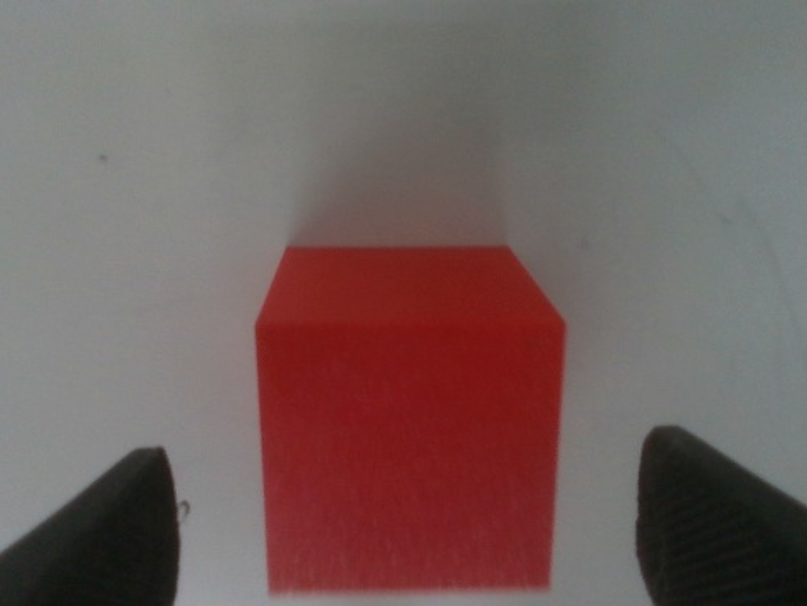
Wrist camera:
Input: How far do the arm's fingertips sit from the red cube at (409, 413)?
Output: around 1.4 centimeters
